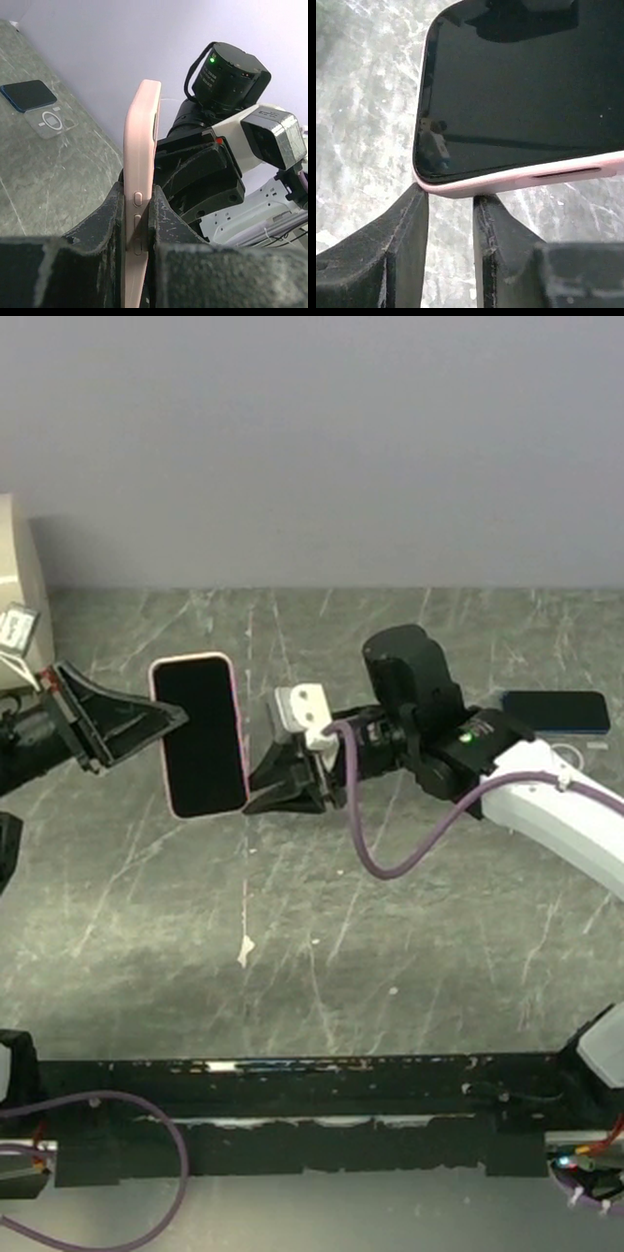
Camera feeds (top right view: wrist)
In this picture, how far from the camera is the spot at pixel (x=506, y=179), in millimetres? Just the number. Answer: 112
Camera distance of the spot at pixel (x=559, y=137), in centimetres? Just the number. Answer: 10.7
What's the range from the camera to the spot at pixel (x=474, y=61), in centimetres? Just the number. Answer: 13.2
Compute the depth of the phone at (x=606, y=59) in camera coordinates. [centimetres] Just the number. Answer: 10.7
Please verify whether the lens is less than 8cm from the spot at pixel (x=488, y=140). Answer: No.
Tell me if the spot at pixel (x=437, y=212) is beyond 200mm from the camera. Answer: Yes.
